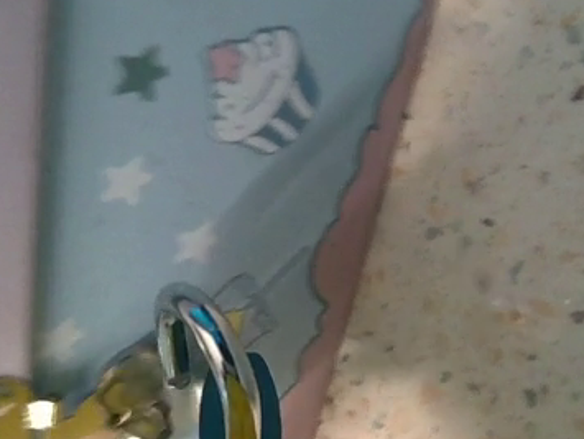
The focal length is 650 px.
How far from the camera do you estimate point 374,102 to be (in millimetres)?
101

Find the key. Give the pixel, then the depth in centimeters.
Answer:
(268, 421), 8.9 centimeters

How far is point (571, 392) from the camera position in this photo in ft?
0.282

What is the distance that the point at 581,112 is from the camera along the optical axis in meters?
0.085

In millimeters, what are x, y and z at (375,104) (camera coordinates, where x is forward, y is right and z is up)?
(101, 13, 17)

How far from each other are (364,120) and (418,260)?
0.080 feet

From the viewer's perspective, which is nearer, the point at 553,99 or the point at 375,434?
the point at 553,99

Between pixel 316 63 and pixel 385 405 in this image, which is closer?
pixel 316 63

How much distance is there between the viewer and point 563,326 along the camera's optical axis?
8.7 centimetres

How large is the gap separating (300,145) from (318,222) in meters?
0.015

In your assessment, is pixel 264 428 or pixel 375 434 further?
pixel 375 434

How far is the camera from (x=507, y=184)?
9.3cm

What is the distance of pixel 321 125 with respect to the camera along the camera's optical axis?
0.315 ft

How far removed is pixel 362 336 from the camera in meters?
0.117

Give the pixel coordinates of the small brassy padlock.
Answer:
(124, 400)

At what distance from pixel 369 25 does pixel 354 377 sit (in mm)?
62

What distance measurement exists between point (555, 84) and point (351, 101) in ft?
0.089

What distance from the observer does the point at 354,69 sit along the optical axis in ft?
0.315

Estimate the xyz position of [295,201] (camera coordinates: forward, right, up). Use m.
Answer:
(0.099, 0.000, 0.003)
